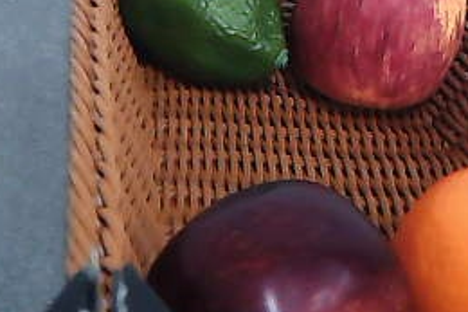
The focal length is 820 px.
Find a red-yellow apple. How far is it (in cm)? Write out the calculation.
Pixel: (380, 15)
Opposite edges: (291, 16), (461, 38)
Size in pixels = sqrt((461 - 291)**2 + (38 - 16)**2) = 171 px
Physical size ~ 6.9 cm
Distance = focal length * physical size / size in pixels = 820 * 6.9 / 171 = 33.1 cm
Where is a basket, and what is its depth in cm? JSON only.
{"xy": [159, 146], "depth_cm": 33.4}
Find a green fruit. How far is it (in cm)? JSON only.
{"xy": [200, 15], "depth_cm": 34.6}
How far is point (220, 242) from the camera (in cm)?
20.7
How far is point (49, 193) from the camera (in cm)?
32.2
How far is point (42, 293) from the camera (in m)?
0.28
